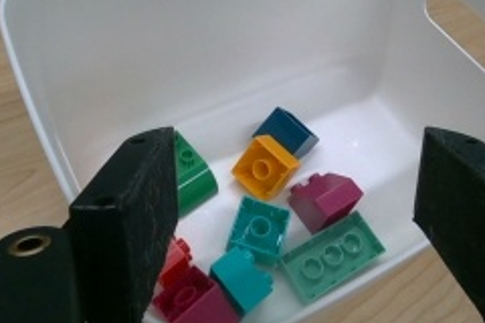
Estimate depth: the white bin. Tell me briefly. Answer: I'd say 26.5 cm.
In the real world, how wide is the teal building block located at (243, 281)? Tell me briefly. Answer: Around 2.0 cm across.
How far back from the lens is the teal toy brick located at (322, 263)? Tell me briefly. Answer: The teal toy brick located at (322, 263) sits about 26.4 cm away.
